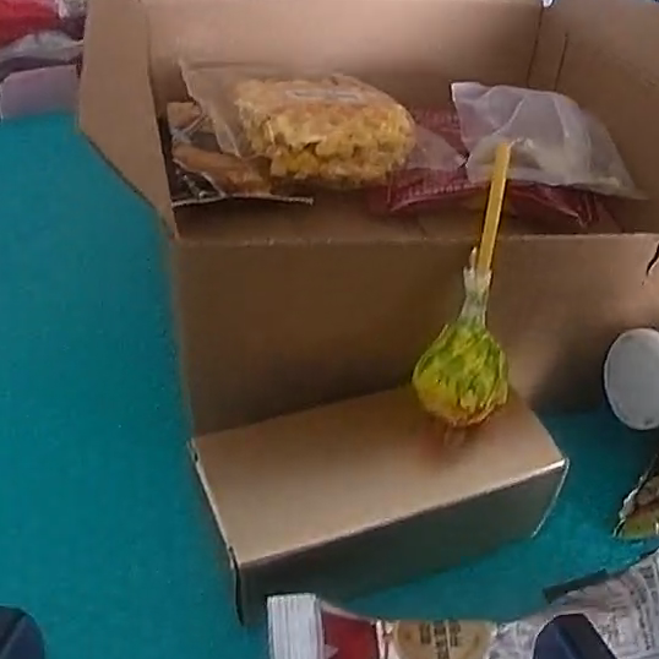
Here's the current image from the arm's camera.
Please work out how wide the cardboard box near (342, 501) is.
(A) 2.5 cm
(B) 23.1 cm
(C) 5.2 cm
(D) 11.0 cm
C
Camera-to-cardboard box near (342, 501) range?
(A) 10.7 cm
(B) 19.3 cm
B
